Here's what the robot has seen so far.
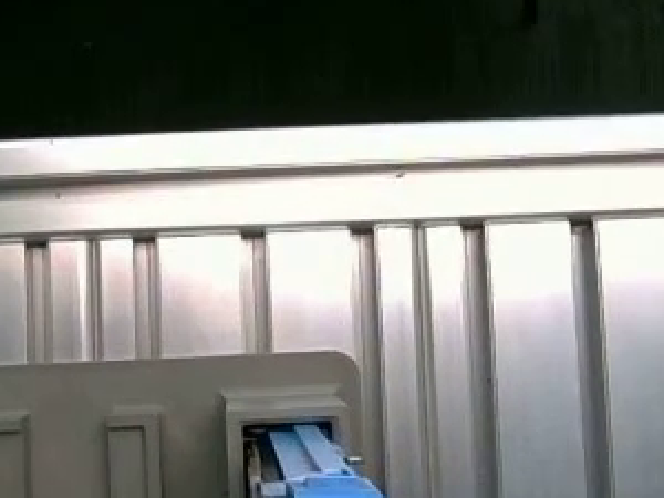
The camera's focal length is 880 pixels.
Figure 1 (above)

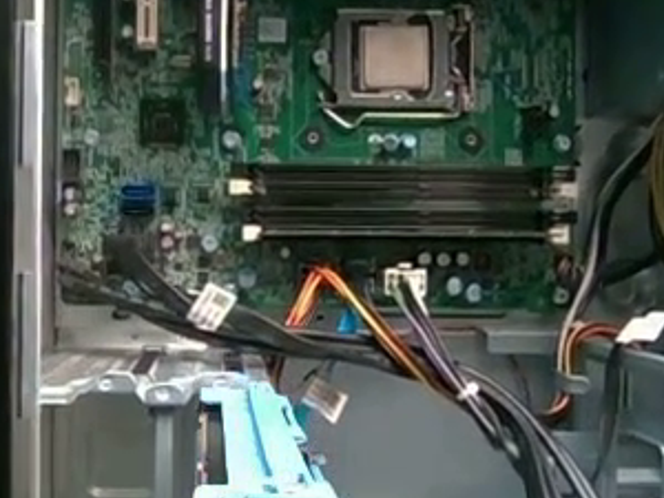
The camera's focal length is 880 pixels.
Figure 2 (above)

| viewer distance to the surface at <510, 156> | 43.0 cm |
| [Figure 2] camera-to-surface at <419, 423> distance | 44.6 cm |
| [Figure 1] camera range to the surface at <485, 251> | 32.7 cm |
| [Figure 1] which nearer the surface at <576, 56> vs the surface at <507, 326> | the surface at <507, 326> |
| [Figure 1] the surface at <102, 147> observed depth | 30.7 cm |
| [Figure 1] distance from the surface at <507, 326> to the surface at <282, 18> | 81.8 cm |
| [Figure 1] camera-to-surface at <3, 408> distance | 29.3 cm |
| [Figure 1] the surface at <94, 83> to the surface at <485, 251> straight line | 82.5 cm |
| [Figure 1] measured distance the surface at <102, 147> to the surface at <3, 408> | 9.9 cm |
